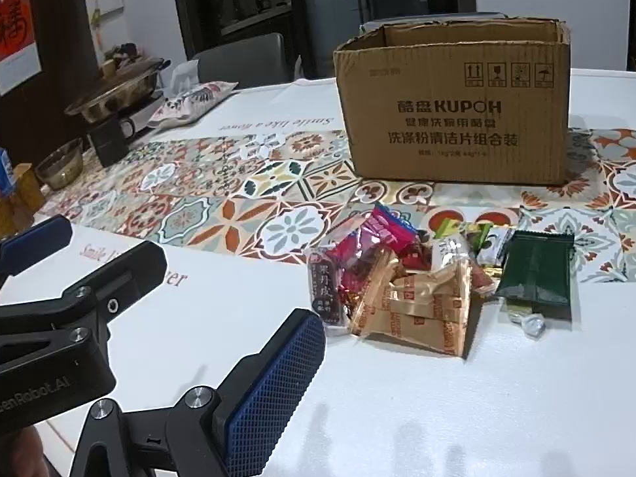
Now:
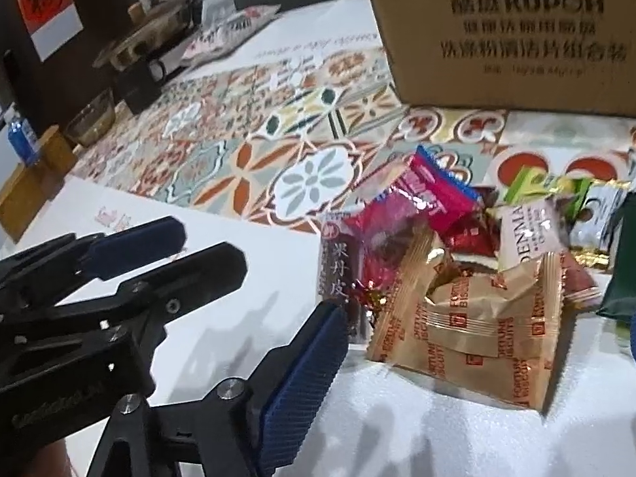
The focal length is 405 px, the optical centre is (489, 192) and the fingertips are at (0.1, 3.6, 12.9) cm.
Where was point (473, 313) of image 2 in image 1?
[418, 291]
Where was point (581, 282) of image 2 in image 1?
[483, 281]
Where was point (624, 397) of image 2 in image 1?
[515, 348]
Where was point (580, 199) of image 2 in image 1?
[483, 236]
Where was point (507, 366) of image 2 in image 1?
[439, 325]
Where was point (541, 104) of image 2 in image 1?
[458, 177]
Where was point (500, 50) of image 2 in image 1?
[430, 138]
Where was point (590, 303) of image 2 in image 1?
[489, 294]
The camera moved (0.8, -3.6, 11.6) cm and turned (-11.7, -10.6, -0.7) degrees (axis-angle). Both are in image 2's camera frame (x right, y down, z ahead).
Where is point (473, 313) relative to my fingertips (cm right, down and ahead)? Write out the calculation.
Match in image 1: (418, 291)
Lens distortion: small
Corrected for the turn = (418, 291) rotated by (11.7, 10.6, 0.7) degrees = (494, 205)
Shift in y = 205 - 313 = -108 px
Pixels from centre = 205 - 192 = 13 px
Depth = (focal length * move down - pixels from centre * move ahead) / shift = (405 * (-3.6) - 13 * 11.6) / (-108) = (-1458 - 150.8) / (-108) = -1608.8 / (-108) = 14.9 cm
Right of the camera = (x - centre x) * depth / focal length = (473 - 489) * 14.9 / 405 = -0.6 cm
Down from the camera = (y - centre y) * depth / focal length = (313 - 192) * 14.9 / 405 = 4.5 cm
From the fingertips = (right, down, depth) - fingertips = (-0.6, 4.5, 14.9) - (0.1, 3.6, 12.9) = (-0.7, 0.9, 2.0) cm
Between the fingers? no
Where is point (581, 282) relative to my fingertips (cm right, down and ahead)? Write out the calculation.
Match in image 1: (483, 281)
Lens distortion: small
Corrected for the turn = (483, 281) rotated by (11.7, 10.6, 0.7) degrees = (558, 198)
Shift in y = 198 - 282 = -84 px
Pixels from centre = 198 - 192 = 6 px
Depth = (focal length * move down - pixels from centre * move ahead) / shift = (405 * (-3.6) - 6 * 11.6) / (-84) = (-1458 - 69.6) / (-84) = -1527.6 / (-84) = 18.2 cm
Right of the camera ~ 4.3 cm
Down from the camera ~ 4.2 cm
From the fingertips = (right, down, depth) - fingertips = (4.3, 4.2, 18.2) - (0.1, 3.6, 12.9) = (4.2, 0.6, 5.3) cm
Between the fingers? no
